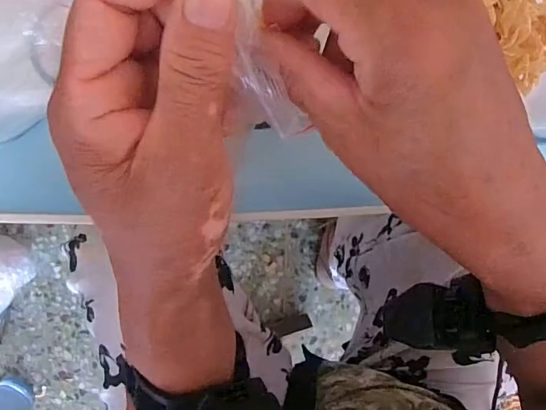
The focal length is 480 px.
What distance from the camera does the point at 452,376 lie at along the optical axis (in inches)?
17.03

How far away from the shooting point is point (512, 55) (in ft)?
0.842

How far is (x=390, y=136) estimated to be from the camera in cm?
14.4

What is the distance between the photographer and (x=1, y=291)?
2.132 feet

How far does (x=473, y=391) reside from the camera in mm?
428

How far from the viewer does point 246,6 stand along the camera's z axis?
14.8 cm
